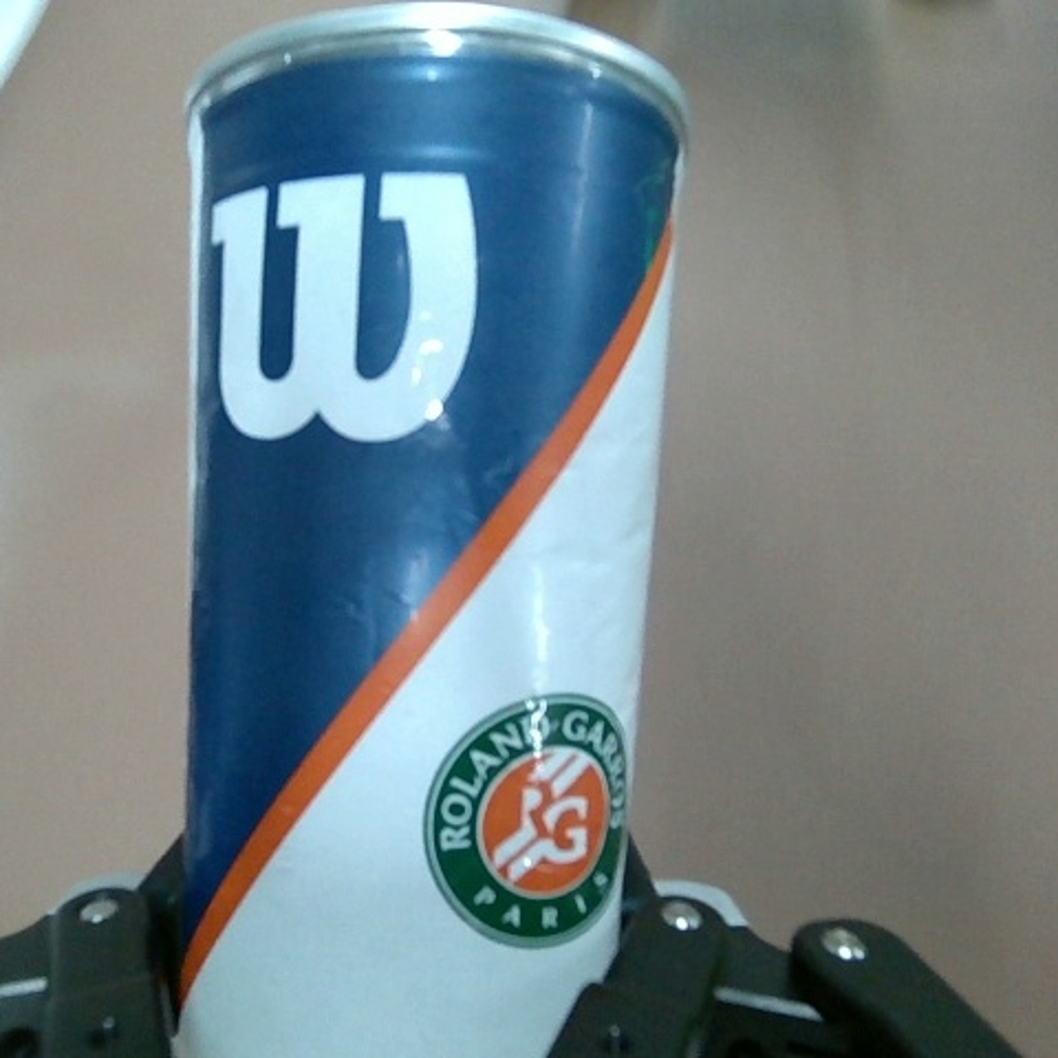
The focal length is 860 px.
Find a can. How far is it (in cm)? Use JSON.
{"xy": [433, 186], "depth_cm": 9.2}
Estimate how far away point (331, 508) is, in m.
0.10
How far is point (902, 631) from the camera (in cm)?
35.7
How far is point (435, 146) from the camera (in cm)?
9.1
